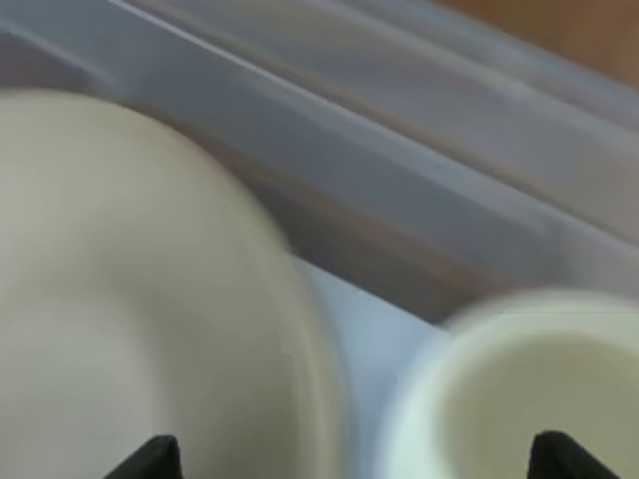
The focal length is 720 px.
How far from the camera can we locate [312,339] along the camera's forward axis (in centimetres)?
16.0

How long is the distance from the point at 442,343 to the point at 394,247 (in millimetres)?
37

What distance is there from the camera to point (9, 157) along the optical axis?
218mm

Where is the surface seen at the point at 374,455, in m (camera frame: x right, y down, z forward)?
(0.018, 0.070, 0.232)

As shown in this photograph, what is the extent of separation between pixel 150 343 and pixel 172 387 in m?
0.016

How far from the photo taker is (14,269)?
0.782 ft

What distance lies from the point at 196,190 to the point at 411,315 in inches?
3.53

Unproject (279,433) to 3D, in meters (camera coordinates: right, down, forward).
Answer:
(-0.009, 0.048, 0.178)

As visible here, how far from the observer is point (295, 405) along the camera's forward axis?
16.6 cm

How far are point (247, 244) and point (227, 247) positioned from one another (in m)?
0.012

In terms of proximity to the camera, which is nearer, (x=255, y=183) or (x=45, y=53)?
(x=255, y=183)

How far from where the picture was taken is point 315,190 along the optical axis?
255 mm

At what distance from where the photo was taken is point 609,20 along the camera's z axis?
24.6 centimetres

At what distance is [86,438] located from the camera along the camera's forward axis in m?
0.230

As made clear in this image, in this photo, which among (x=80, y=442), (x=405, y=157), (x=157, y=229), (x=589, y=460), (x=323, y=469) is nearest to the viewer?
(x=589, y=460)

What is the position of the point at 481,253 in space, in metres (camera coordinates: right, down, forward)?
(0.056, 0.005, 0.240)

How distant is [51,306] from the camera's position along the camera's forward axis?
23.9 cm

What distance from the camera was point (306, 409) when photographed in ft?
0.527

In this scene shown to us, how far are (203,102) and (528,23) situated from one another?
0.404 feet

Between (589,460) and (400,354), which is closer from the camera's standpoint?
(589,460)

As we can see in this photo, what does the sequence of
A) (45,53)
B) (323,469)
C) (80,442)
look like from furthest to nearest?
1. (45,53)
2. (80,442)
3. (323,469)

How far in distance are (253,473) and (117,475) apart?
0.116 meters
